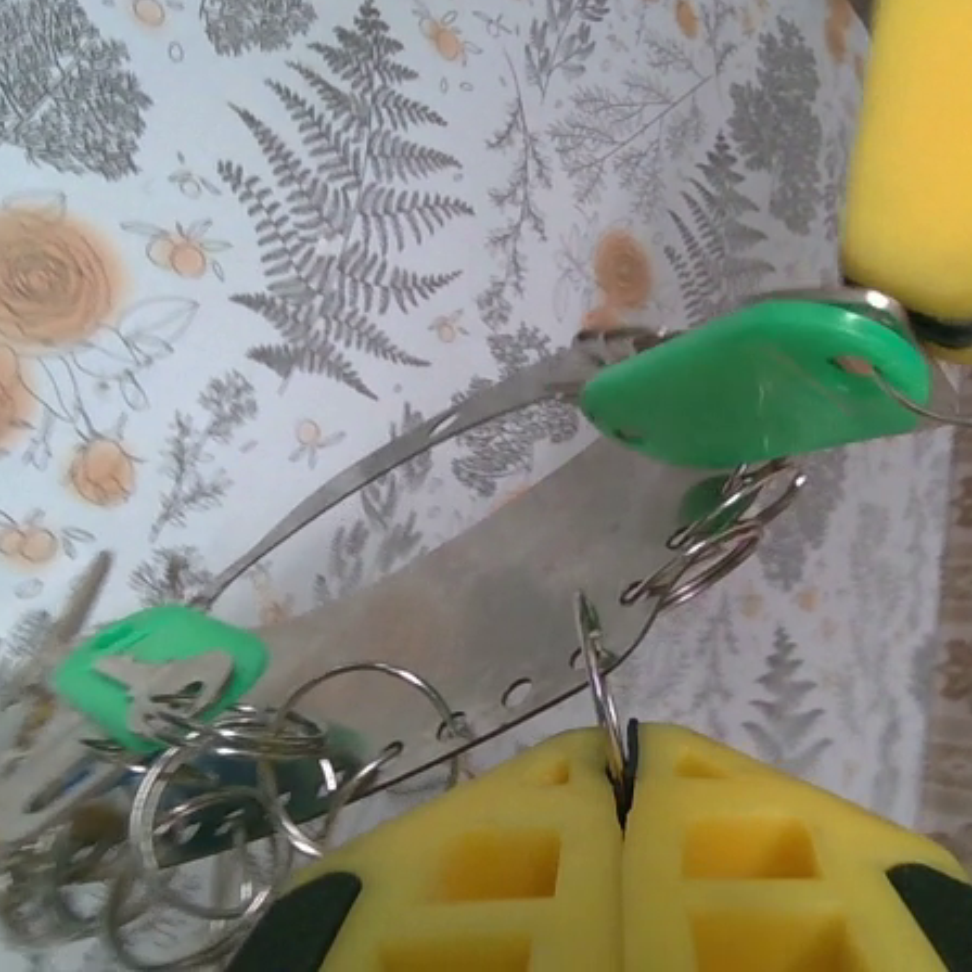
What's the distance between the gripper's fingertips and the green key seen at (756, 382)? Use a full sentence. The distance separating the green key seen at (756, 382) from the fingertips is 45 mm.
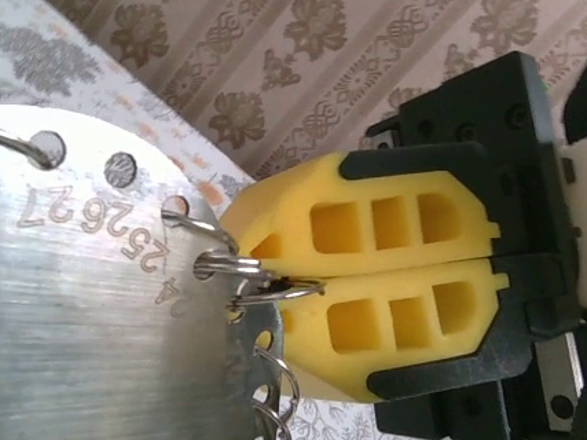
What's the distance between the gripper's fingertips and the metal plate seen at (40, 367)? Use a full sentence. The distance separating the metal plate seen at (40, 367) from the fingertips is 47 mm.
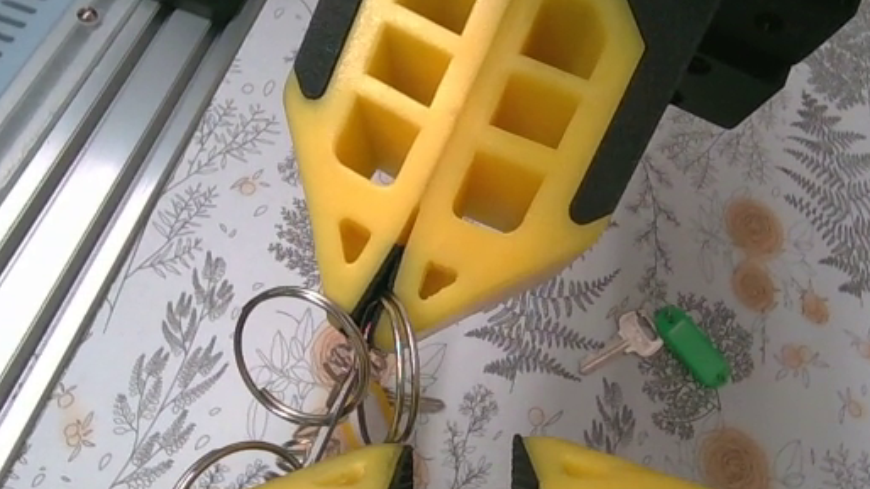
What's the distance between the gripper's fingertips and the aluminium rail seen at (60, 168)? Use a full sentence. The distance separating the aluminium rail seen at (60, 168) from the fingertips is 299 mm.
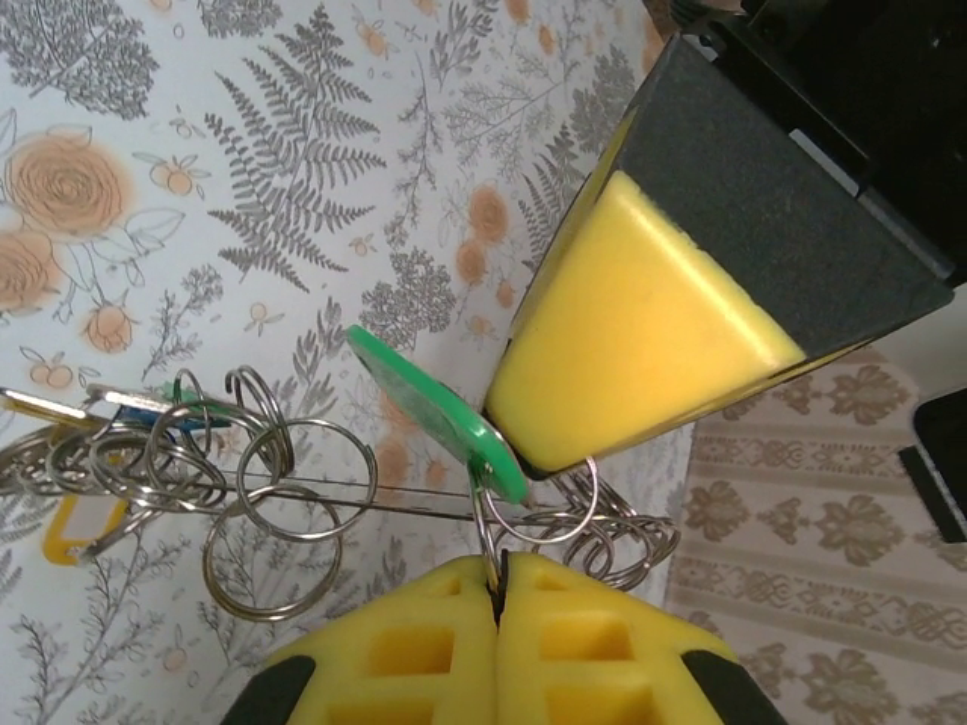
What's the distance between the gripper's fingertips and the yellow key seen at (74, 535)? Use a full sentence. The distance separating the yellow key seen at (74, 535) from the fingertips is 216 mm.
